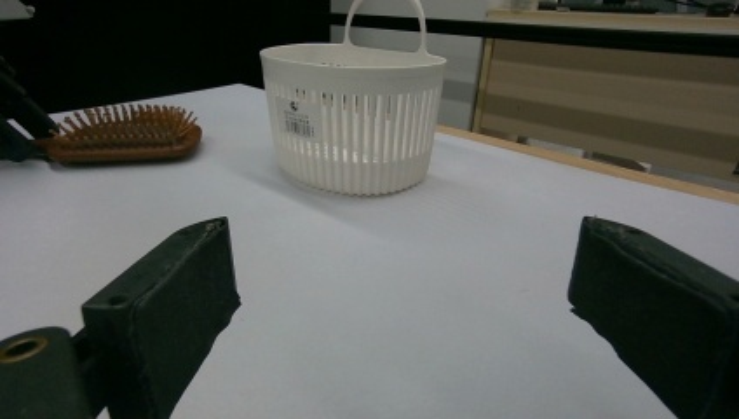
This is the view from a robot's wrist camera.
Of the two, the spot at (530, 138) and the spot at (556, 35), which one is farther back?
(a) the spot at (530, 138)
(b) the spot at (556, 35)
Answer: (a) the spot at (530, 138)
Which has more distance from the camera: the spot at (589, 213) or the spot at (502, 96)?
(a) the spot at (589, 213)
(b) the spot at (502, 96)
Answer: (b) the spot at (502, 96)
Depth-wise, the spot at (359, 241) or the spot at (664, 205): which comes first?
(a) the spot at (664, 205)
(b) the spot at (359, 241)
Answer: (b) the spot at (359, 241)
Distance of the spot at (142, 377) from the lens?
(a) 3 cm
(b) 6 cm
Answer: (b) 6 cm
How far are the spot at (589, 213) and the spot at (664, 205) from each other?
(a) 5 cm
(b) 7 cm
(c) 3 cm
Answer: (b) 7 cm
